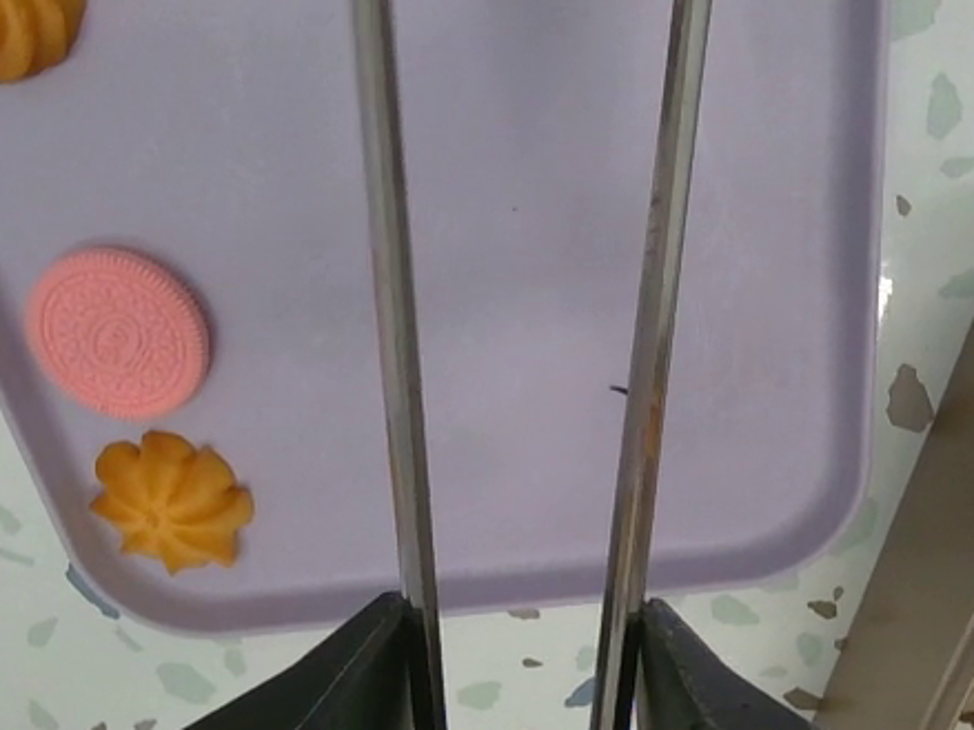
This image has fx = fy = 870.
As a diptych made by cutting this image in two, which panel omits the pink round, left or right?
right
Which vertical rule-of-thirds line is the orange flower at (174, 500) nearer to: right or left?
left
If this photo were flipped upside down, would the pink round appear above the orange flower at (174, 500)?
no
Scanning this photo from bottom to top, which do you reach first, the pink round or the orange flower at (174, 500)?
the orange flower
